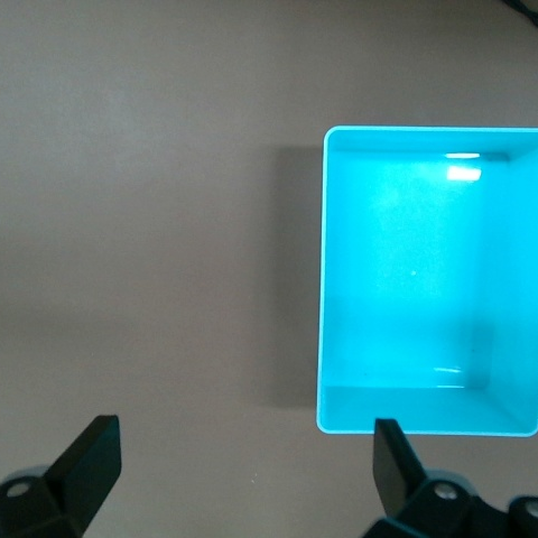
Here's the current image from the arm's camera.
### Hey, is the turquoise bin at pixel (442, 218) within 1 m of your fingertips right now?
yep

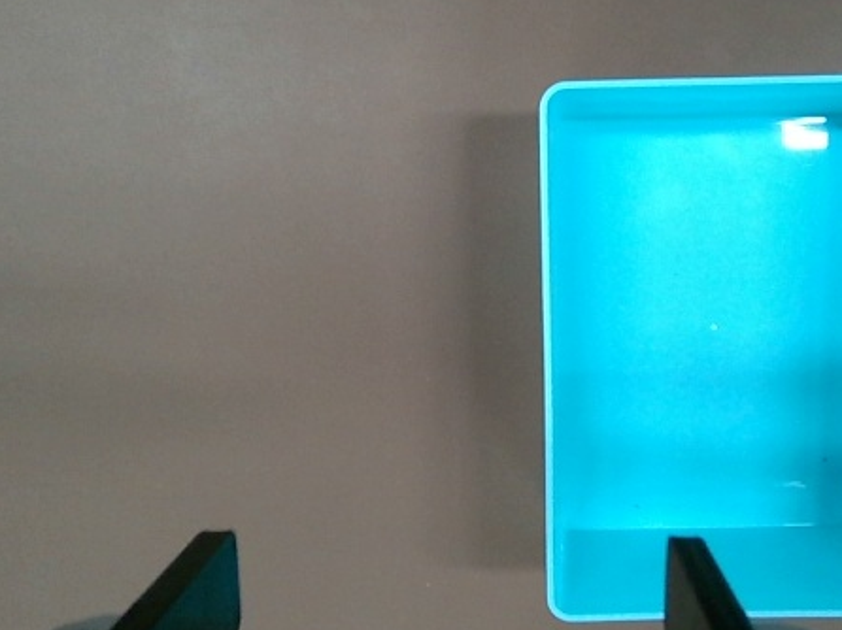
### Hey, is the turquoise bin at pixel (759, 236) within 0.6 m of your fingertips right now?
yep

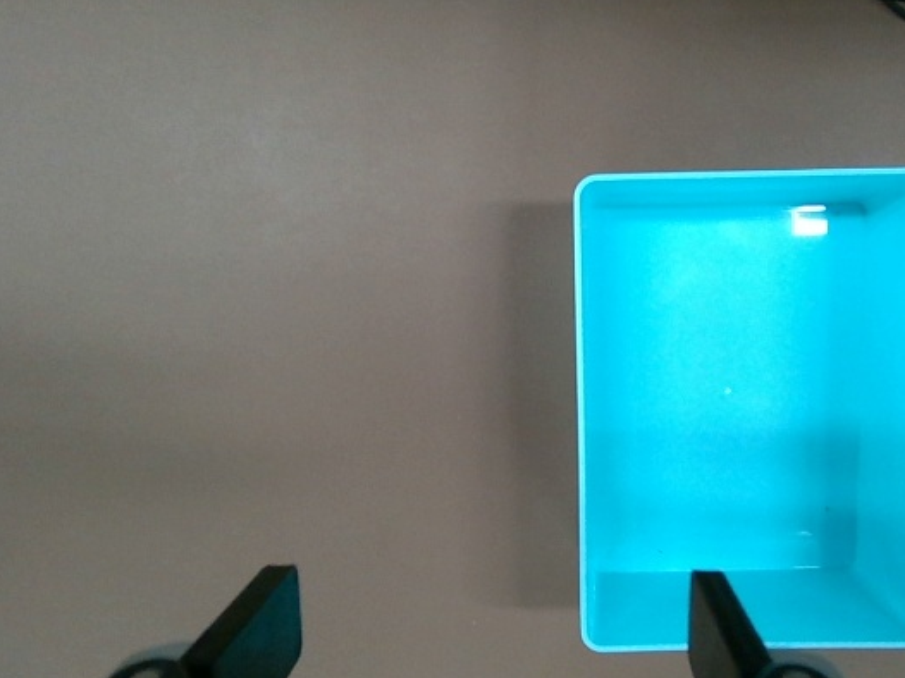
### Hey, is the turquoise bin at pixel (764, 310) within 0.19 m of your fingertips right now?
nope

